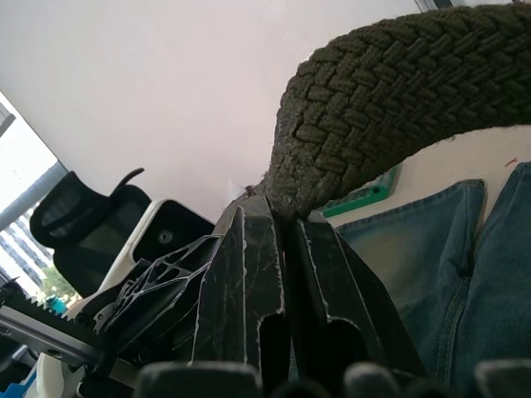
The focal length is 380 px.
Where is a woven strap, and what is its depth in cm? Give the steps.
Location: (395, 84)
Endpoints: (379, 22), (424, 147)
Span in the image = sqrt((424 - 379)^2 + (147 - 22)^2) = 133 px
Physical span ≈ 3.0 cm
Depth = focal length * physical span / span in the image = 380 * 3.0 / 133 = 8.6 cm
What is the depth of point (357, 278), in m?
0.067
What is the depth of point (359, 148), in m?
0.081
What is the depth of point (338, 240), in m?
0.075
